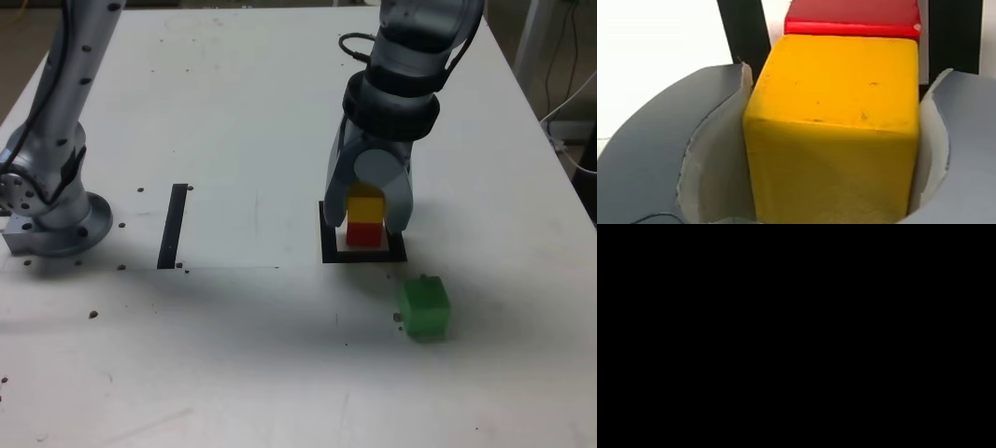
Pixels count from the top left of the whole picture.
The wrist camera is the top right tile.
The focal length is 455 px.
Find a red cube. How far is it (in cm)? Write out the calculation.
Pixel: (853, 7)
Edge pixels: (790, 4), (919, 10)
Apparent size = sqrt((919 - 790)^2 + (10 - 4)^2) = 129 px
Physical size: about 4.0 cm
Depth = focal length * physical size / apparent size = 455 * 4.0 / 129 = 14.1 cm
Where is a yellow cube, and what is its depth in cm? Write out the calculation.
Pixel: (834, 131)
Edge pixels: (744, 132), (919, 138)
Apparent size = sqrt((919 - 744)^2 + (138 - 132)^2) = 175 px
Physical size: about 4.0 cm
Depth = focal length * physical size / apparent size = 455 * 4.0 / 175 = 10.4 cm
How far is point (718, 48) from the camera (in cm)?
19.4
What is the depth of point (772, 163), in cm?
11.2
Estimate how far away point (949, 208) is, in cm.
6.7
